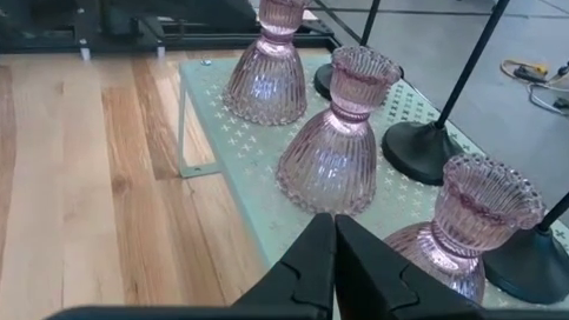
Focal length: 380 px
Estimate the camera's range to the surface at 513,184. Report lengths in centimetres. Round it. 15 cm
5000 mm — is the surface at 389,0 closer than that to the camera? Yes
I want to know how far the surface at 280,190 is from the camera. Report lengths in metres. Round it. 0.25 m
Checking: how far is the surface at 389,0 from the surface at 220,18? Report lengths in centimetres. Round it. 395 cm
